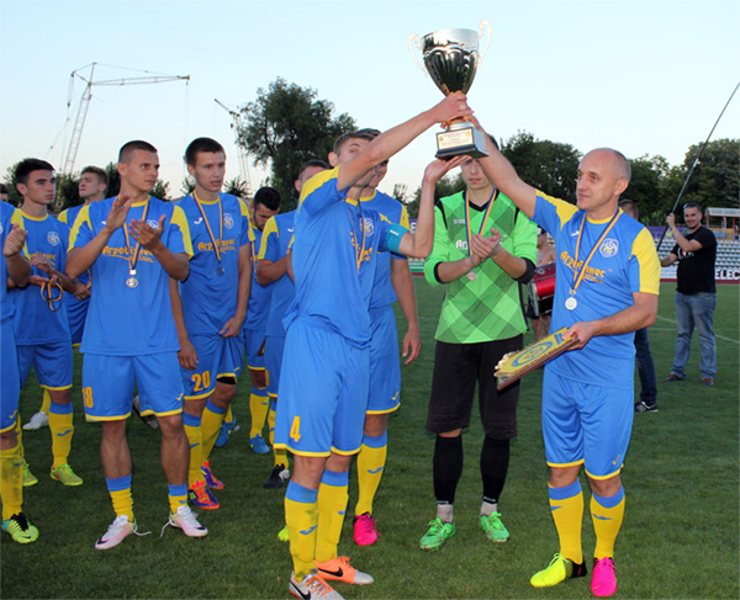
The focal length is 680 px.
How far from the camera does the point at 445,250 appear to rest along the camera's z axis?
179 inches

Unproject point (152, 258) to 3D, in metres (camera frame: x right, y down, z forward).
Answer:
(-1.39, -0.27, 4.33)

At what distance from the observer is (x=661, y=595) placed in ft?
12.0

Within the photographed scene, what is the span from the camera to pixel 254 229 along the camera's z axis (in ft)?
24.1

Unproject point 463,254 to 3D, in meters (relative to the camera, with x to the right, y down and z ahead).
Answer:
(0.62, -0.31, 4.54)

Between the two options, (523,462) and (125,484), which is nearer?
(125,484)

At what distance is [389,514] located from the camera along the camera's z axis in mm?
4871

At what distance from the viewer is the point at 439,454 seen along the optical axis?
4.57 m

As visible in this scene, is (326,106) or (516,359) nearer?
(516,359)

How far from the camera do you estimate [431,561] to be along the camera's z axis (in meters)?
4.09

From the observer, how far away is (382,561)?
13.5ft

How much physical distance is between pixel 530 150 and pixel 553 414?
6016 centimetres

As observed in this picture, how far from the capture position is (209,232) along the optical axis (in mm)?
5195

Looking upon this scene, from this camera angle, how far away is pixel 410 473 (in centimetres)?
579

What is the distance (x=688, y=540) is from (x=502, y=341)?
175 centimetres

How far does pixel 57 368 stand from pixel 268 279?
6.09ft

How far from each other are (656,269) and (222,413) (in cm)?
365

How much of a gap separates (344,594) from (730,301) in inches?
862

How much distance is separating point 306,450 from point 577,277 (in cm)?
173

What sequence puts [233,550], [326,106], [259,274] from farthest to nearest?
[326,106] → [259,274] → [233,550]

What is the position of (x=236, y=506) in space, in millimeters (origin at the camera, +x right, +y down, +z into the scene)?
(-992, 1536, 5016)

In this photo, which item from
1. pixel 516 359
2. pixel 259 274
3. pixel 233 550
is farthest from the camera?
pixel 259 274
